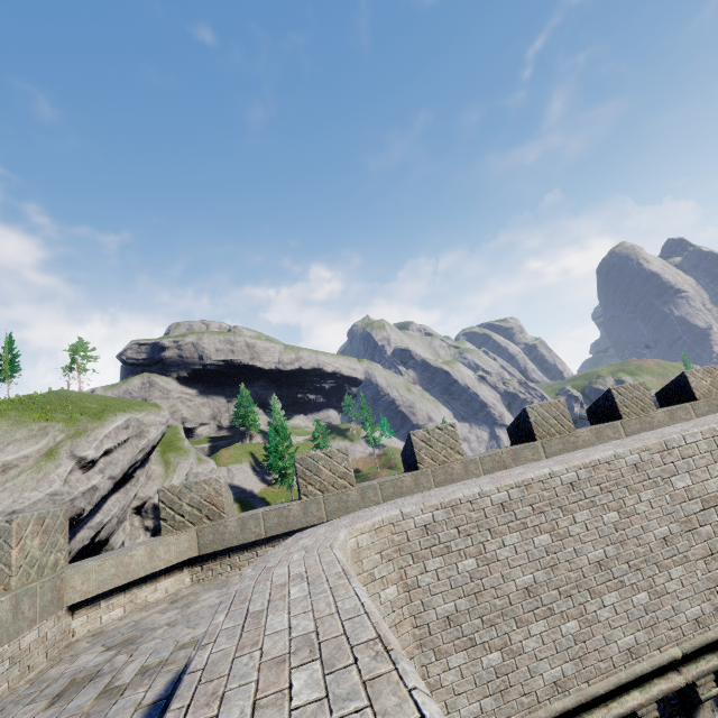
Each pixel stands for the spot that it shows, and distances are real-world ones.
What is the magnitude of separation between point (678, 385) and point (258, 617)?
1464cm

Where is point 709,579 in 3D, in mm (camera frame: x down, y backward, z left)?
(3097, -5043, -4925)

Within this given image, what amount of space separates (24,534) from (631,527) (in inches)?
347

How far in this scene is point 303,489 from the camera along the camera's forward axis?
27.8 feet

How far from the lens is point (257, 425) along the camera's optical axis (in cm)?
7731

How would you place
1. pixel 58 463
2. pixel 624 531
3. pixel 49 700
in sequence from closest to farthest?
pixel 49 700 → pixel 624 531 → pixel 58 463

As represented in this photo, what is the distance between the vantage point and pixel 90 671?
4.40 metres

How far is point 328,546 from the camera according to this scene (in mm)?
3451

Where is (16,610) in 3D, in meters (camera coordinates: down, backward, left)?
(3.25, -4.63, 4.42)

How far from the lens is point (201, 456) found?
2197 inches

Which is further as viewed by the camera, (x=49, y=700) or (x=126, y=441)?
(x=126, y=441)

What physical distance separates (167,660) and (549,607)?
184 inches

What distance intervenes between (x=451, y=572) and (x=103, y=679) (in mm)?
4170

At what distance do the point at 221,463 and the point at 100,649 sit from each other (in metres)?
63.1

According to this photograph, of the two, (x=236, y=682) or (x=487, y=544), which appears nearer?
(x=236, y=682)

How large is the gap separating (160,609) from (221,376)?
77756 millimetres

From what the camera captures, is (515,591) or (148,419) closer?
(515,591)

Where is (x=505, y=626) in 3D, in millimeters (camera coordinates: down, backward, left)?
(3258, -4371, -1783)

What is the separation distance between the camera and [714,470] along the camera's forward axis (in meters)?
5.57

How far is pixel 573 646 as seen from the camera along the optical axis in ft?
14.6

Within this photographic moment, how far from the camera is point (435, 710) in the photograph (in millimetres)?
1136

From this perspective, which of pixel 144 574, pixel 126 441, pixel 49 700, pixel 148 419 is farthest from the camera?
pixel 148 419

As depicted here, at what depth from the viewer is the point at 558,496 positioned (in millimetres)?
4977
